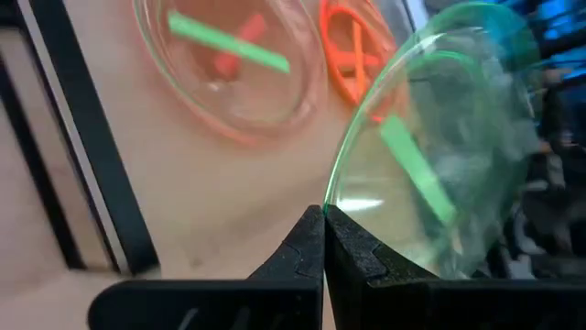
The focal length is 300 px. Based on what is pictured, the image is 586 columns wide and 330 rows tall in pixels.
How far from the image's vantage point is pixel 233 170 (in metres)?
0.36

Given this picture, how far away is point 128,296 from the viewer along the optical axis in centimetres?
3.6

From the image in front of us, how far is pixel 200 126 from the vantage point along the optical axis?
13.34 inches

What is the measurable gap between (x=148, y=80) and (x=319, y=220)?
293mm

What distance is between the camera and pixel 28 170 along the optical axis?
0.23m

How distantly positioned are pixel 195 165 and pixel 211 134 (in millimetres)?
43

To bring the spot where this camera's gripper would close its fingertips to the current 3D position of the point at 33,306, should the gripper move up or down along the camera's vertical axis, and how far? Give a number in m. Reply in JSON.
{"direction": "down", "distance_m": 0.082}

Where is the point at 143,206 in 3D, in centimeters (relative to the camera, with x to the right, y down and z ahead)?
(-14.5, 3.7, 28.1)

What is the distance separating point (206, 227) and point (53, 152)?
0.493ft

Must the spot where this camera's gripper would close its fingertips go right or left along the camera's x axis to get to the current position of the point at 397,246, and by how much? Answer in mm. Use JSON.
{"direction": "right", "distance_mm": 45}

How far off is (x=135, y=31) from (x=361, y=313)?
1.160 ft

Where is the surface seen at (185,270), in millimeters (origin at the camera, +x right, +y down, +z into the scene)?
(-110, 102, 295)

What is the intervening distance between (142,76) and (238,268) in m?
0.23

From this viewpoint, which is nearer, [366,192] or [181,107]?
[366,192]

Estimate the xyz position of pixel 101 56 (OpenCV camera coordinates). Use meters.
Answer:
(-0.187, -0.107, 0.282)

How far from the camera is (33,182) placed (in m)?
0.23

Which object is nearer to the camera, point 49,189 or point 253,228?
point 49,189

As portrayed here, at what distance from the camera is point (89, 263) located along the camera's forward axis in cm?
24.3

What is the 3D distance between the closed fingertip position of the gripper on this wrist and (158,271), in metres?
0.23

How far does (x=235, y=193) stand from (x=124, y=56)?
18.4 cm

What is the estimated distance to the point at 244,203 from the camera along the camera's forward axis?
0.36 metres

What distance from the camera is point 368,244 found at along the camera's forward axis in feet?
0.24

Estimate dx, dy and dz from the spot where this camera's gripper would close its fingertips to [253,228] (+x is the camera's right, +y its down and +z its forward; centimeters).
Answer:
(-6.1, 5.4, 24.9)

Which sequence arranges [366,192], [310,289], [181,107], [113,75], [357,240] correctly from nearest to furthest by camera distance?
[310,289], [357,240], [366,192], [113,75], [181,107]

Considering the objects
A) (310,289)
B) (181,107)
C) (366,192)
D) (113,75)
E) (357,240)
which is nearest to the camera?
(310,289)

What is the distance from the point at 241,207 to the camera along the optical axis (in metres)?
0.35

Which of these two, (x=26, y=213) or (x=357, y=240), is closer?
(x=357, y=240)
